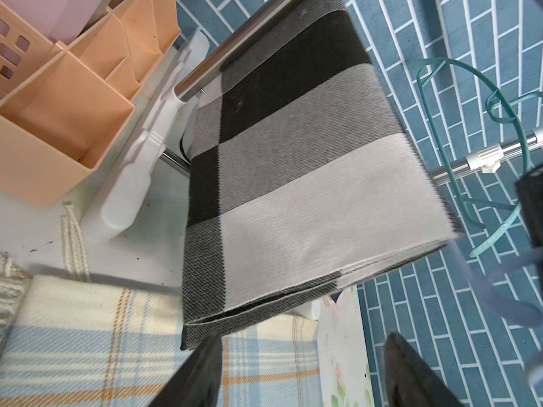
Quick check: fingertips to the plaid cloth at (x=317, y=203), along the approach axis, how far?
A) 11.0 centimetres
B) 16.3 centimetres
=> A) 11.0 centimetres
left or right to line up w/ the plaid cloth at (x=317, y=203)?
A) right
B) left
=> A) right
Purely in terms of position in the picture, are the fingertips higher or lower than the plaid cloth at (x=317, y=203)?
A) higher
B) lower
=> B) lower
